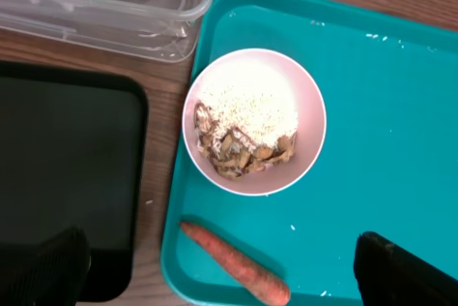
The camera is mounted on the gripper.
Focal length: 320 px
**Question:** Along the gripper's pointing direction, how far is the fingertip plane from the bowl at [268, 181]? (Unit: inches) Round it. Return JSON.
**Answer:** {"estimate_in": 6}

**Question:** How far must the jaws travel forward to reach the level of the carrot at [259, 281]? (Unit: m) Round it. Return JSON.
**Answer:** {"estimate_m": 0.13}

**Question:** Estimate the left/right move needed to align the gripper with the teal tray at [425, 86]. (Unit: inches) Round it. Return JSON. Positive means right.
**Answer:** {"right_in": 8}

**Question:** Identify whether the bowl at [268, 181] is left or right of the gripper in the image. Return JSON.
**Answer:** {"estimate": "right"}

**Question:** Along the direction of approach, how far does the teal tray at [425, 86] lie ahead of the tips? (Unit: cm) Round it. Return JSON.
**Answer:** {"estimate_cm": 24}

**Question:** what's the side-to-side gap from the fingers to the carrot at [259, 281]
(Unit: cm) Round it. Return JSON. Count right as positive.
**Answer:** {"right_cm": 3}

